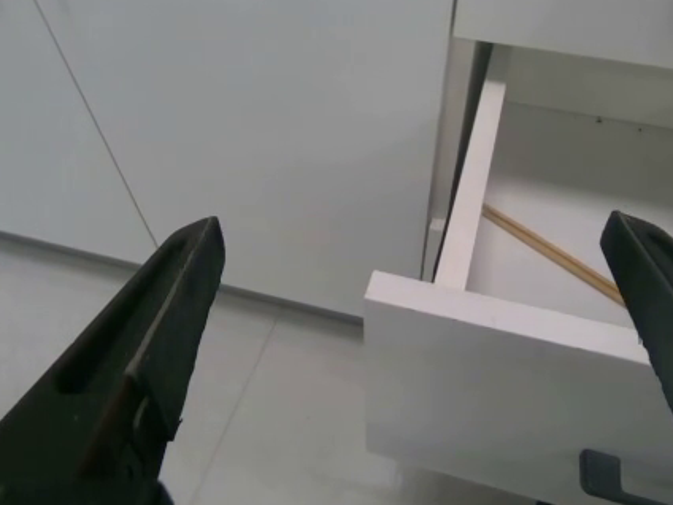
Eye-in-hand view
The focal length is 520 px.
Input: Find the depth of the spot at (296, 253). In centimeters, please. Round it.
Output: 61 centimeters
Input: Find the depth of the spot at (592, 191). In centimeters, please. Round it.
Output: 50 centimeters
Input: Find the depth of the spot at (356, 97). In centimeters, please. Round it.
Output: 42 centimeters
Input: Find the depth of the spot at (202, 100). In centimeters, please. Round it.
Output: 48 centimeters
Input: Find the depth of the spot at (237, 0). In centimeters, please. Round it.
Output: 39 centimeters
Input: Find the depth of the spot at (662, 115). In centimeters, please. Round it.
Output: 56 centimeters
